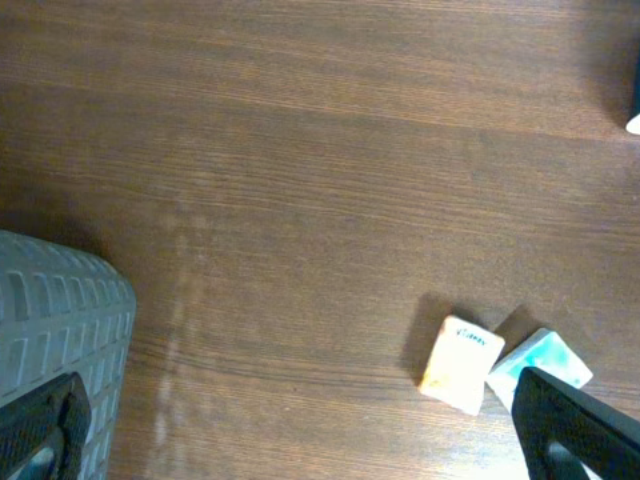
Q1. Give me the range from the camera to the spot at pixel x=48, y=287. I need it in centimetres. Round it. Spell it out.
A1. Twenty-six centimetres

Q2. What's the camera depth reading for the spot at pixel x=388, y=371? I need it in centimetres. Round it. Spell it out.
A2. Forty-two centimetres

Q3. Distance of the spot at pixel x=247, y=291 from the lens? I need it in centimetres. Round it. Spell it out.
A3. Forty-three centimetres

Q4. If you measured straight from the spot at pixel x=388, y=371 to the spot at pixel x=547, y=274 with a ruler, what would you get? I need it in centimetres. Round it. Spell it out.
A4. Eighteen centimetres

